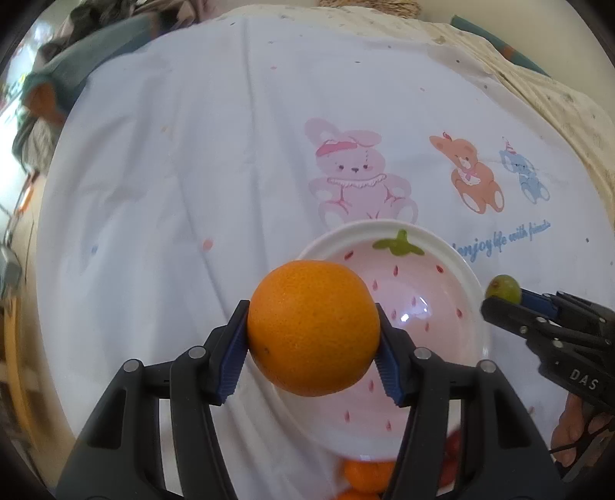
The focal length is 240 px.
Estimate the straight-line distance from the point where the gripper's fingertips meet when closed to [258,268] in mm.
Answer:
71

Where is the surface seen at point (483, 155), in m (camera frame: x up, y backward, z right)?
(0.142, -0.272, 0.271)

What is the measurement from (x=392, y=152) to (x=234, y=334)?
258 mm

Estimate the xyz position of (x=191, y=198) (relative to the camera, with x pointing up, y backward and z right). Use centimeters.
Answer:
(4.5, -20.2, -11.1)

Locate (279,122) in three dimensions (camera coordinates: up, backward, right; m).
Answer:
(0.147, -0.252, -0.035)

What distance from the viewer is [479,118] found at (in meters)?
0.318

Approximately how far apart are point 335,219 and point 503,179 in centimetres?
28.2

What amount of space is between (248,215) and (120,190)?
0.154m

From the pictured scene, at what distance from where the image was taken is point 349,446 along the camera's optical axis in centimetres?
11.7

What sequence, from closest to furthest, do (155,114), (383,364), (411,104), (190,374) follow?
(190,374)
(383,364)
(155,114)
(411,104)

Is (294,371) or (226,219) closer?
(294,371)

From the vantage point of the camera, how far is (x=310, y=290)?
8.5 centimetres

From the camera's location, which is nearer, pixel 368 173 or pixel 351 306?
pixel 351 306

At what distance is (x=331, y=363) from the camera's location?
77 mm

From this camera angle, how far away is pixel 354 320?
0.083m

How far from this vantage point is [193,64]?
286mm

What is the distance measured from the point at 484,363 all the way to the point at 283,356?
7.6 centimetres

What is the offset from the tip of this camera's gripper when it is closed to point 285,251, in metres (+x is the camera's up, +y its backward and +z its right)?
(0.031, -0.064, -0.019)

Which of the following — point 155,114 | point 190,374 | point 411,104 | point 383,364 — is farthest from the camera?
point 411,104

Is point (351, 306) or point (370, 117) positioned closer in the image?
point (351, 306)

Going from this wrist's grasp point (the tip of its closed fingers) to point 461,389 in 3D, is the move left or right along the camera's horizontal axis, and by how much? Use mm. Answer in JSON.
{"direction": "right", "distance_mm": 54}

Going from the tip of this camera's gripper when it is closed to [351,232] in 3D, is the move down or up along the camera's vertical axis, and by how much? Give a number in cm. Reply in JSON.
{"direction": "up", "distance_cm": 4.6}

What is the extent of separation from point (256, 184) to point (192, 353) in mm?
173

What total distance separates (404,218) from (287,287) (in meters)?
0.175

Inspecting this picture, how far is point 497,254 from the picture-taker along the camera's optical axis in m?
0.209

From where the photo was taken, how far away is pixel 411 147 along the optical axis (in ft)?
0.851

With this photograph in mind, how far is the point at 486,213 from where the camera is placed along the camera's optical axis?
0.751ft
